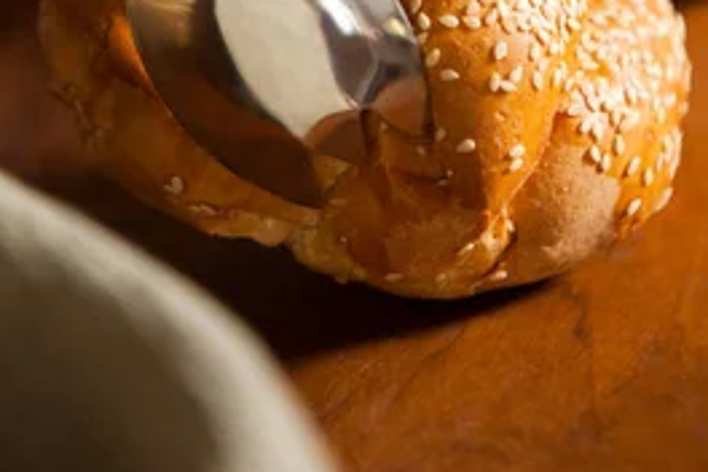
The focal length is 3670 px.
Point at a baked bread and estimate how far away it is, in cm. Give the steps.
Position in the image: (492, 63)
Opposite edges: (41, 25), (685, 89)
Size in the image = sqrt((685 - 41)**2 + (89 - 25)**2) = 647 px
Actual size ~ 9.0 cm
Distance = focal length * actual size / size in the image = 3670 * 9.0 / 647 = 51.1 cm
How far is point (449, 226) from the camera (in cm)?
49.9
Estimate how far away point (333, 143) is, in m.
0.498
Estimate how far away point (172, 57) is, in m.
0.500
